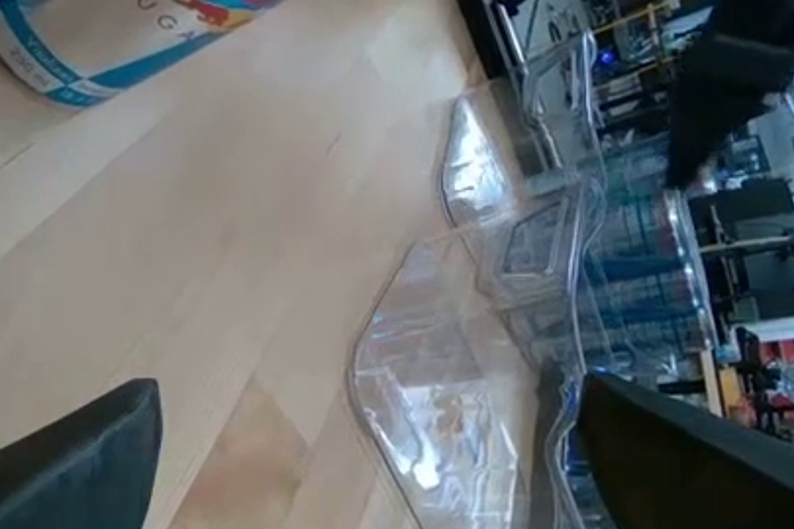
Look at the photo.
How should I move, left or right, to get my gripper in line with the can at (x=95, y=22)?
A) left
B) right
A
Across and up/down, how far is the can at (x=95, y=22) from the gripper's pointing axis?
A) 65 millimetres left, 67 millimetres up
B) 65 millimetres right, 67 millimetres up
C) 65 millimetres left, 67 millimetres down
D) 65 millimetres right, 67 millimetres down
A
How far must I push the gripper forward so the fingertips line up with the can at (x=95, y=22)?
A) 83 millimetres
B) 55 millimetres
A
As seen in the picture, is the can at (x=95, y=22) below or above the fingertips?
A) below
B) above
B
